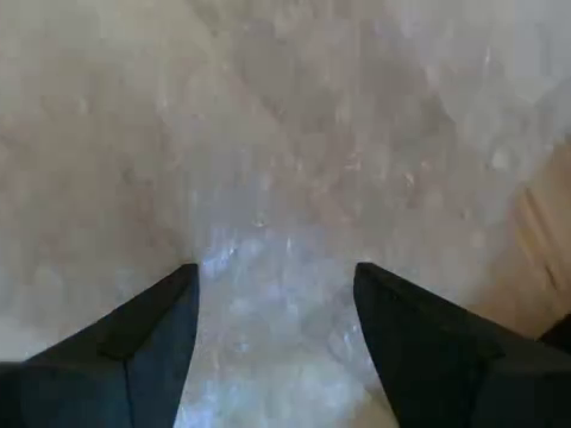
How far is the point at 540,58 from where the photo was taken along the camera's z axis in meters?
0.11

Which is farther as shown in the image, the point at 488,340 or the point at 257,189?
the point at 257,189

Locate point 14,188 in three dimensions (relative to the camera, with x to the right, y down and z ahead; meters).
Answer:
(-0.064, -0.006, 0.085)

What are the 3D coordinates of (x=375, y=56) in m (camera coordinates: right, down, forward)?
(0.023, -0.040, 0.102)

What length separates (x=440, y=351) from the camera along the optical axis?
71 millimetres

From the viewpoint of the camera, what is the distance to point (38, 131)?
0.276ft

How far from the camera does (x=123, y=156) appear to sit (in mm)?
90

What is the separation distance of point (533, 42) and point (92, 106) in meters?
0.12

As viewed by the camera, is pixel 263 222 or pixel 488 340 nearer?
pixel 488 340

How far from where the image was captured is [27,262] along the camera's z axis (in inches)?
3.48

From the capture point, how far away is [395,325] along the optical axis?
0.281 feet

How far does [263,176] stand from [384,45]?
4.6 cm

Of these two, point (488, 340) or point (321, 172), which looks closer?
point (488, 340)

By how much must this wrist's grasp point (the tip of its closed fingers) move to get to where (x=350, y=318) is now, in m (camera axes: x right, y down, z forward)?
(0.019, 0.012, 0.008)

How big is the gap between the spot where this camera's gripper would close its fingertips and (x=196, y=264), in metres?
0.03

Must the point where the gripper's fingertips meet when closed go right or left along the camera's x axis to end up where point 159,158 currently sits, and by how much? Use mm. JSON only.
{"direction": "left", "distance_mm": 30}

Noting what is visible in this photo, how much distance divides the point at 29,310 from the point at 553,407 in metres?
0.10

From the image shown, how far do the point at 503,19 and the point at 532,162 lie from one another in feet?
0.14

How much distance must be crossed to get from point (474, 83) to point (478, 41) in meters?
0.01

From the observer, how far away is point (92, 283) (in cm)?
9.4

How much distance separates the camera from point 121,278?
0.10 meters

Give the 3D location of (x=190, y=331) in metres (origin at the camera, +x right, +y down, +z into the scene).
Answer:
(-0.022, 0.028, 0.090)

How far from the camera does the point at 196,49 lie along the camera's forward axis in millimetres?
89

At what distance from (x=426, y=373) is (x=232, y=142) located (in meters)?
0.07
